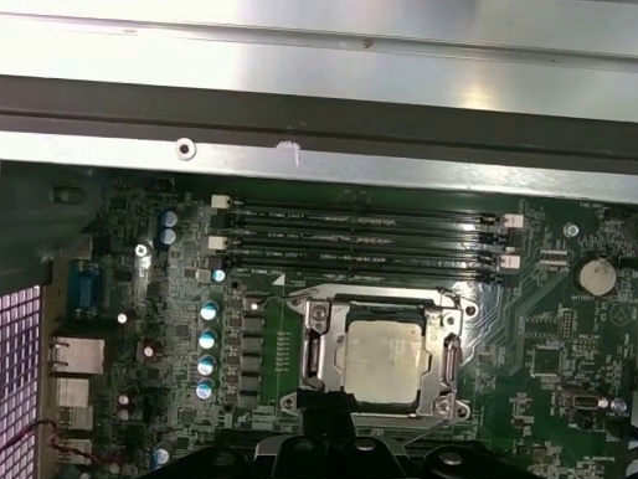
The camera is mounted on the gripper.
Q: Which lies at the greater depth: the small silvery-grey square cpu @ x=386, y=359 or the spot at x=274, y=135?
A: The small silvery-grey square cpu @ x=386, y=359
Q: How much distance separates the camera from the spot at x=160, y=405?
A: Roughly 265 millimetres
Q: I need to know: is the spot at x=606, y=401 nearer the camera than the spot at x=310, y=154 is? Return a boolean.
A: False
